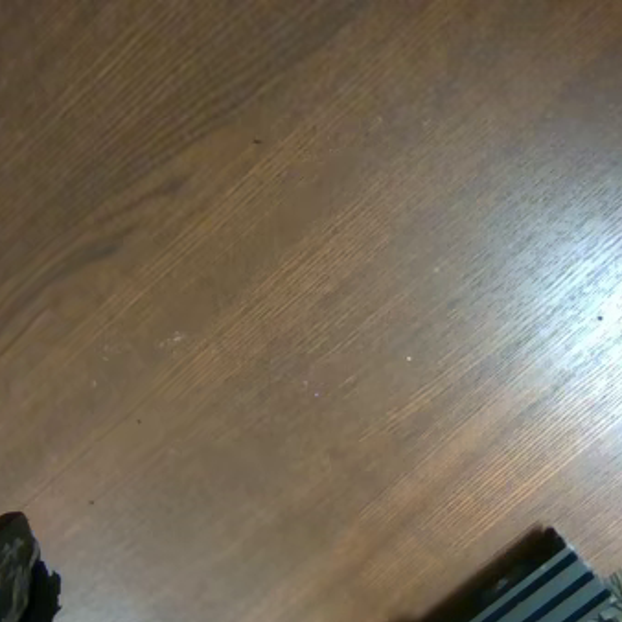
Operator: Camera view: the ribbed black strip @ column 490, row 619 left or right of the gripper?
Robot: right
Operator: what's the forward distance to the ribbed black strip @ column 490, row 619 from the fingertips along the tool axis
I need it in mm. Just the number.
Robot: 208
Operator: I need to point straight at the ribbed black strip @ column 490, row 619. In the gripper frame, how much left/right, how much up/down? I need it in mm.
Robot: right by 109 and down by 268
